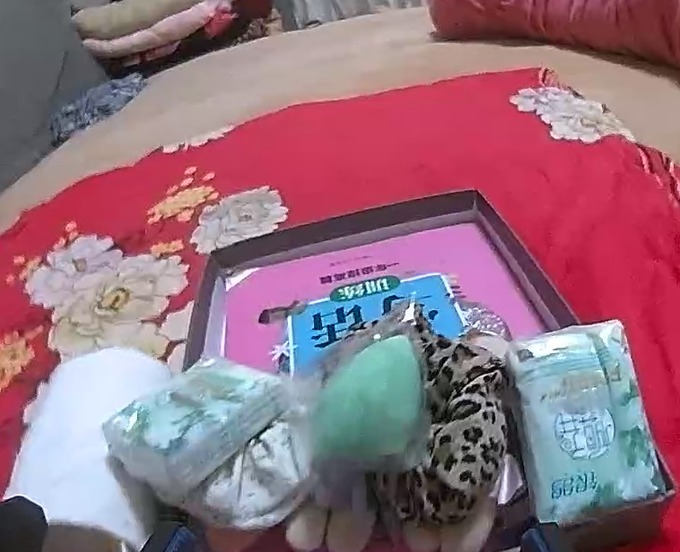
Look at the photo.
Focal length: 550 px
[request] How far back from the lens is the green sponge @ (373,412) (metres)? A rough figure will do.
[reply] Somewhere near 0.21 metres.
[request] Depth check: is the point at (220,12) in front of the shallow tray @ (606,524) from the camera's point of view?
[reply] No.
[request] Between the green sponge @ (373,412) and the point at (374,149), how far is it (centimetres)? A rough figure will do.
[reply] About 48 centimetres.
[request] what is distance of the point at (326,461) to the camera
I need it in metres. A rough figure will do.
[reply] About 0.23 metres.
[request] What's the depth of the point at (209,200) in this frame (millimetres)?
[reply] The depth is 636 millimetres.
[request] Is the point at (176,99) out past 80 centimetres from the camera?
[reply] Yes.
